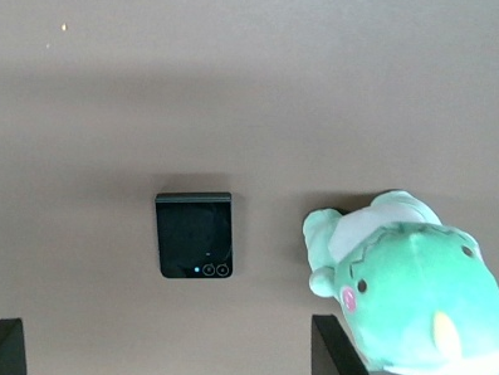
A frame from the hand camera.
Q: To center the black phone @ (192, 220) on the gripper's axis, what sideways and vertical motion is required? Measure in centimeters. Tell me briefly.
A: The gripper should go 0.7 cm right and 4.1 cm down.
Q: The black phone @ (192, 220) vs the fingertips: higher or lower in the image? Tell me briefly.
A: In the image, the black phone @ (192, 220) appears higher than the fingertips.
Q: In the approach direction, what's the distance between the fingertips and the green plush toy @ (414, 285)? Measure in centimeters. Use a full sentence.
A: The forward distance from the fingertips along the approach axis to the green plush toy @ (414, 285) is 11.6 cm.
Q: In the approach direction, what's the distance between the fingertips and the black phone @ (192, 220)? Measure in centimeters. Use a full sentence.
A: The forward distance from the fingertips along the approach axis to the black phone @ (192, 220) is 28.5 cm.
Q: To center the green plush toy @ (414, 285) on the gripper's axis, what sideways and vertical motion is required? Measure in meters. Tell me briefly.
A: Move the gripper 0.138 m right and 0.035 m down.
